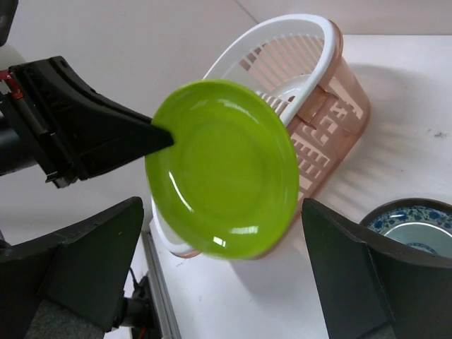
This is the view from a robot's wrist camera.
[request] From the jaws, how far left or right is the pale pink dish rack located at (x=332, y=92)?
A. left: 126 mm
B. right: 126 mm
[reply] B. right: 126 mm
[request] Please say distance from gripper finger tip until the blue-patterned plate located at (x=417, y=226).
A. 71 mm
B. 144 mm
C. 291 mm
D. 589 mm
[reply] C. 291 mm
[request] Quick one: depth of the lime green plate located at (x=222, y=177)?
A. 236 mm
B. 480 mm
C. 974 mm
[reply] A. 236 mm
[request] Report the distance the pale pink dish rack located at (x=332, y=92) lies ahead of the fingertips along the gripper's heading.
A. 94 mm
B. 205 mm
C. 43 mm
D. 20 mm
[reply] B. 205 mm
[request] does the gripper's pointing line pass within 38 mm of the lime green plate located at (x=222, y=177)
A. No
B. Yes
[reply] A. No
